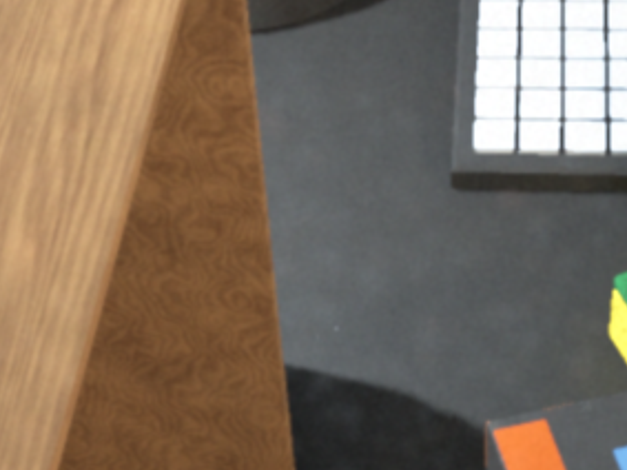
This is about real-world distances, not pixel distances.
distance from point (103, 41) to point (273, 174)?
417 millimeters
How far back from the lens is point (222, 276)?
639 millimeters
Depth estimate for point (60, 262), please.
420 millimeters
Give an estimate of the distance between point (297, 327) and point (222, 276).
186 millimeters
